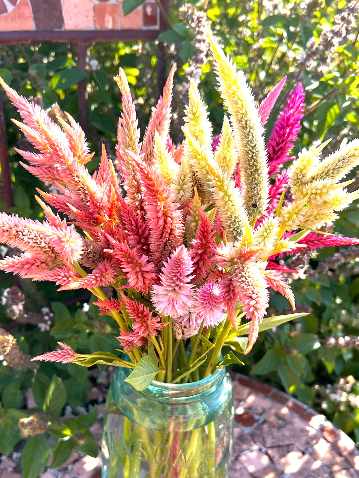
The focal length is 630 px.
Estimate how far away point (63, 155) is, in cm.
42.8
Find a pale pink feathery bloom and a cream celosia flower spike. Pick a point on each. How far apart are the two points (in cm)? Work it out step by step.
Pale pink feathery bloom: at (161, 215), depth ≈ 41.7 cm
Cream celosia flower spike: at (244, 132), depth ≈ 42.2 cm
Gap in the image plane ≈ 7.9 cm
Depth gap = 42.2 − 41.7 = 0.5 cm
Total distance = √(gap in the image plane² + depth gap²) = √(7.9² + 0.5²) = 7.9 cm
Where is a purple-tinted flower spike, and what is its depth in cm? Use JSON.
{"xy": [286, 131], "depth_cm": 46.9}
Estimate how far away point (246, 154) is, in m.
0.43
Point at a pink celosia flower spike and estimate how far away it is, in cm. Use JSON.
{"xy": [159, 119], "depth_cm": 48.6}
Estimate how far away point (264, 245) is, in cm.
43.2
